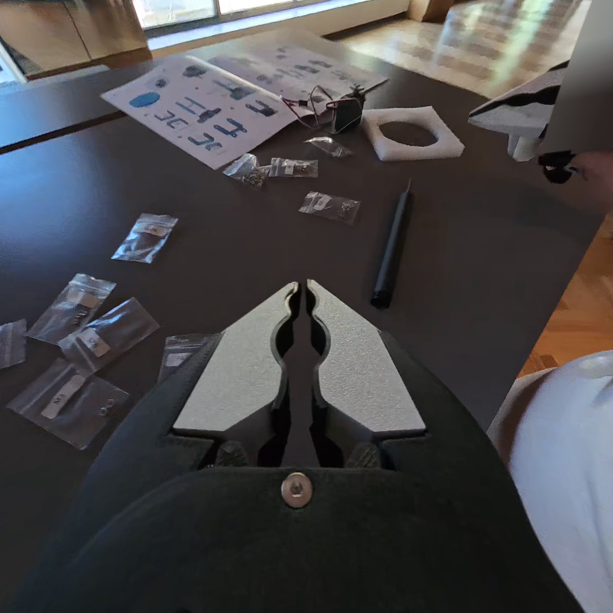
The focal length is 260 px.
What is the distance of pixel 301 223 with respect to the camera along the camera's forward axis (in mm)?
285

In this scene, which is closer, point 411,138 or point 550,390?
point 550,390

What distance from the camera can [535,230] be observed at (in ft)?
0.97

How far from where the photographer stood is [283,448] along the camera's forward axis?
0.17m

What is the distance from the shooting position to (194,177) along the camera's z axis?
1.049 feet

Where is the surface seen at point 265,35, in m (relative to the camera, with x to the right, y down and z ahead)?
(-0.095, -0.618, 0.601)

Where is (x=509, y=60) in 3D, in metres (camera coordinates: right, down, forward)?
(2.793, -3.390, 3.649)

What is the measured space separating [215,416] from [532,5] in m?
8.39

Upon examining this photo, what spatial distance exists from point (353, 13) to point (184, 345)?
5602 millimetres

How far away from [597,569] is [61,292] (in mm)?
401

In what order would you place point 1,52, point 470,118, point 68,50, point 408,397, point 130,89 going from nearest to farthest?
point 408,397 → point 470,118 → point 130,89 → point 1,52 → point 68,50

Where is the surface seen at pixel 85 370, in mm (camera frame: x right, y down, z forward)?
(-164, 47, 193)

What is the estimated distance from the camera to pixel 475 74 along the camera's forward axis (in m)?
3.36

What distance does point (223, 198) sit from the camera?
301 mm

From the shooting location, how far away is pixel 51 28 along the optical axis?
180.6cm

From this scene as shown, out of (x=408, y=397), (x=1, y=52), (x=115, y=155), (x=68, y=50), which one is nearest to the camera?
(x=408, y=397)

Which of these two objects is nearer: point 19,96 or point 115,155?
point 115,155

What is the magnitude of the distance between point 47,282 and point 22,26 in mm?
2881

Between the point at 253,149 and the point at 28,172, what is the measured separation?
0.877 feet

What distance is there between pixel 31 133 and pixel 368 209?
0.46 meters

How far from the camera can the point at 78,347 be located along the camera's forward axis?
0.20 metres

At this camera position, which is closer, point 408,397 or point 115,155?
point 408,397

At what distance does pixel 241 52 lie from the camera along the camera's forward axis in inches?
21.06
